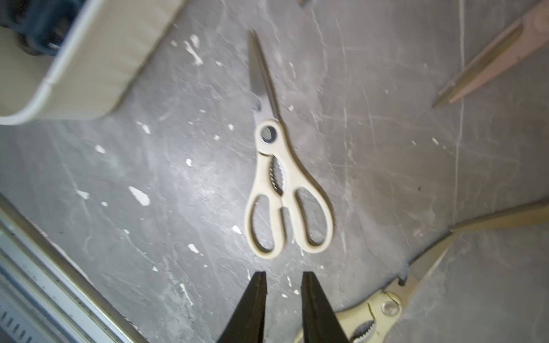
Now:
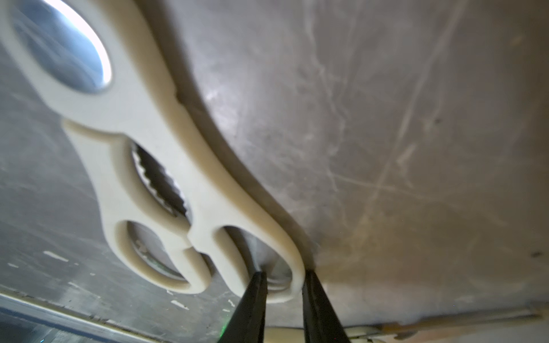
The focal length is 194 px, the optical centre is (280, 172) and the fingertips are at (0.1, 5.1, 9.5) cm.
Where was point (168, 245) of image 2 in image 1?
[272, 207]
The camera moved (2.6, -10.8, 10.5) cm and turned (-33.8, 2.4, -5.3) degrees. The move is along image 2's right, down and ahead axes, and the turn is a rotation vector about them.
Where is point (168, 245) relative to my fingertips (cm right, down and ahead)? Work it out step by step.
Match in image 1: (272, 207)
Lens distortion: small
Without the rotation = (272, 207) rotated by (33.8, -2.4, 5.3) degrees = (265, 86)
Disparity in y = 86 - 245 = -159 px
Pixels from centre = 86 - 172 = -86 px
Depth = (focal length * move down - pixels from centre * move ahead) / disparity = (194 * (-10.8) - (-86) * 10.5) / (-159) = (-2095.2 - (-903)) / (-159) = -1192.2 / (-159) = 7.5 cm
Right of the camera = (x - centre x) * depth / focal length = (168 - 280) * 7.5 / 194 = -4.3 cm
Down from the camera = (y - centre y) * depth / focal length = (245 - 172) * 7.5 / 194 = 2.8 cm
From the fingertips = (right, down, depth) - fingertips = (-4.3, 2.8, 7.5) - (0.1, 5.1, 9.5) = (-4.4, -2.3, -2.0) cm
Between the fingers? no
